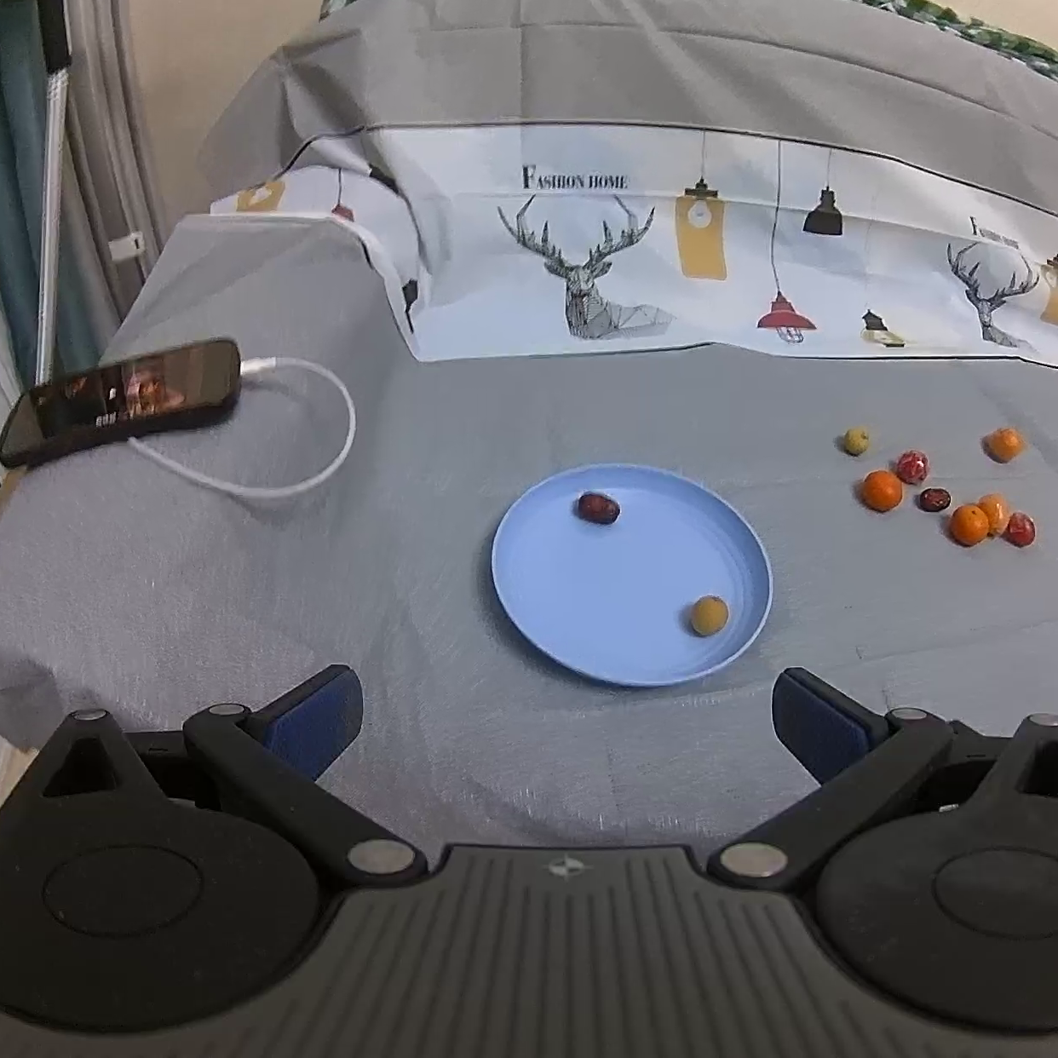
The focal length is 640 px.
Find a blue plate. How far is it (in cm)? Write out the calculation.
Pixel: (591, 633)
Edges: (491, 576), (771, 576)
Apparent size = 771 − 491 = 280 px
True size ≈ 20.2 cm
Depth = focal length × true size ÷ apparent size = 640 × 20.2 ÷ 280 = 46.2 cm
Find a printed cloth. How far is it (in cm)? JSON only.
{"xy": [719, 275], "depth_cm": 73.6}
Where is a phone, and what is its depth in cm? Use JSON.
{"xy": [123, 399], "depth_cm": 30.0}
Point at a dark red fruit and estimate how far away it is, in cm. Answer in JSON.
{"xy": [597, 507], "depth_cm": 48.8}
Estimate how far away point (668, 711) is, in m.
0.390
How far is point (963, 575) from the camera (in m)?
0.481
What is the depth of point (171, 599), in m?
0.256
